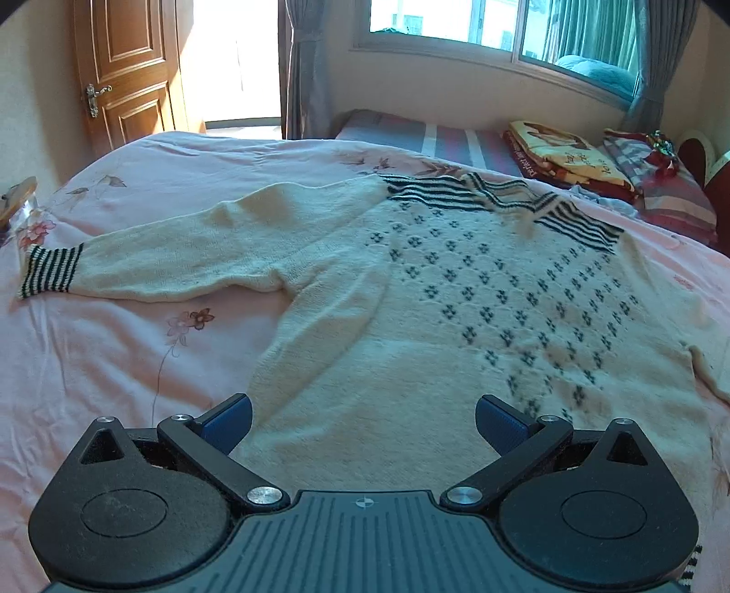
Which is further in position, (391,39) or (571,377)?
(391,39)

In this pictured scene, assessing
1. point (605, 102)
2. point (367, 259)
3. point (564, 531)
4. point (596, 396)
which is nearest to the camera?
point (564, 531)

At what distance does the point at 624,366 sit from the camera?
9.01 inches

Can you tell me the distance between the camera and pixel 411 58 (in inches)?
54.80

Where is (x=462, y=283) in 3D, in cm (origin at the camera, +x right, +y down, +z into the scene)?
(8.3, -2.9, 28.4)

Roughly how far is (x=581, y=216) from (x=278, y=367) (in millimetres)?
424

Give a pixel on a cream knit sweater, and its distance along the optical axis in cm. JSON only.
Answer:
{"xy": [410, 319], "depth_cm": 25.3}

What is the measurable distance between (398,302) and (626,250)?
0.328m

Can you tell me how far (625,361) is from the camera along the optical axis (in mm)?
232

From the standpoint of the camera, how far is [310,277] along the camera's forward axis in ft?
0.877

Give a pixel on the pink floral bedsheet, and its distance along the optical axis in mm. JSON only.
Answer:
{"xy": [114, 365], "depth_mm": 211}

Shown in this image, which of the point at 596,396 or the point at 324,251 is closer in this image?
the point at 596,396

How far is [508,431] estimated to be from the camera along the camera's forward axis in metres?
0.109

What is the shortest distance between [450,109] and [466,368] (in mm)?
1793

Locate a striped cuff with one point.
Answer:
(49, 273)

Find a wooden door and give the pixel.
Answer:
(127, 68)

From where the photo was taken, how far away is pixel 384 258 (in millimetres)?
294

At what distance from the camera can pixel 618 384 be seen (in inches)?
8.50

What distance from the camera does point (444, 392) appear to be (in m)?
0.213

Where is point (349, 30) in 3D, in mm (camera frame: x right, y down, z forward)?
(-88, -1532, 1341)

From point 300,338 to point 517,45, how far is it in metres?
1.995
